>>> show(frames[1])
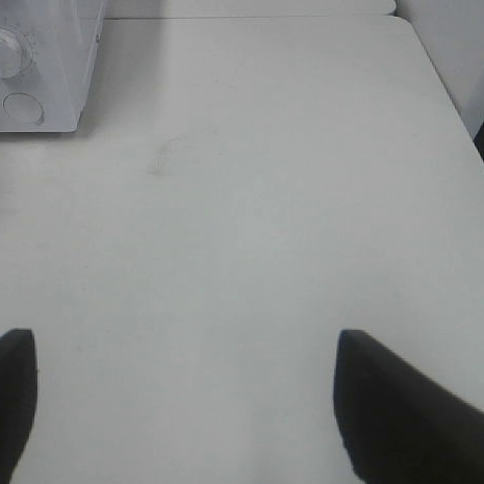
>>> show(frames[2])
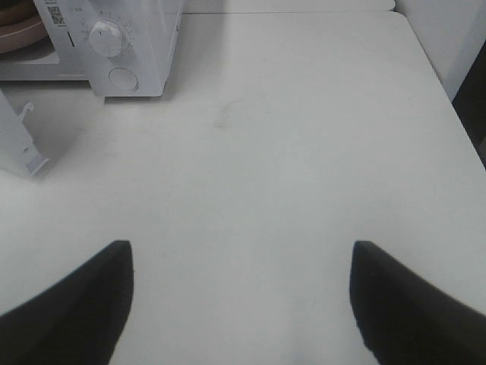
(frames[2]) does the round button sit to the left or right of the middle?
left

